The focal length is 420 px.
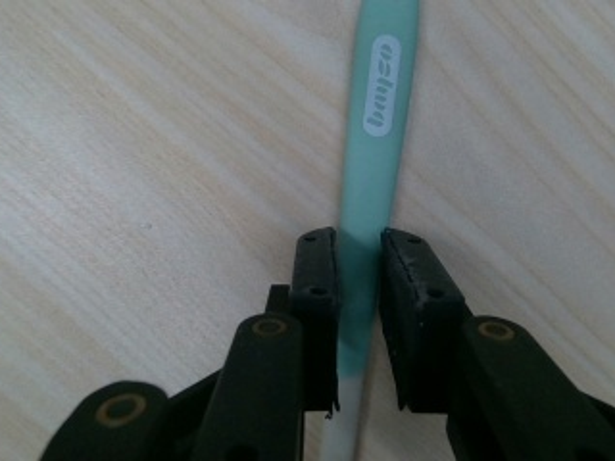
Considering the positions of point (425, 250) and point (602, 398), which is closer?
point (425, 250)

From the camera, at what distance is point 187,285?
11.5 centimetres

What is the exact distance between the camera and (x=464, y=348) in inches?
2.57

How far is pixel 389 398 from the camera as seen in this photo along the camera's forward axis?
0.119 metres

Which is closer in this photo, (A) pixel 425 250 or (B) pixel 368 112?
(A) pixel 425 250

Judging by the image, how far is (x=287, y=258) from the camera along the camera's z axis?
11.5 cm

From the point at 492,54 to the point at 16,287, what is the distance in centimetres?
14.3

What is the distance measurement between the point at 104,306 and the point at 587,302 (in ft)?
0.444

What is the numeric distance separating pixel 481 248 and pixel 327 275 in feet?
0.194

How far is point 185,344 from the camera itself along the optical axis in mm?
116

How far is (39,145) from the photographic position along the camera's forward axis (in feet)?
0.365

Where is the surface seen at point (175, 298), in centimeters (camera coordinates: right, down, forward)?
(-3.6, 1.9, 11.5)

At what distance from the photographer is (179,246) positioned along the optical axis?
4.49 inches

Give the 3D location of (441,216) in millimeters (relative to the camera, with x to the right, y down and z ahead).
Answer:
(37, -4, 114)

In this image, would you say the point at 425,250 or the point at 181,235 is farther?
the point at 181,235

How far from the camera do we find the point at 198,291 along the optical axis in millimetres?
115

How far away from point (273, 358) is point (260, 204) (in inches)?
2.30

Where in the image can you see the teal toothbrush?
(379, 145)
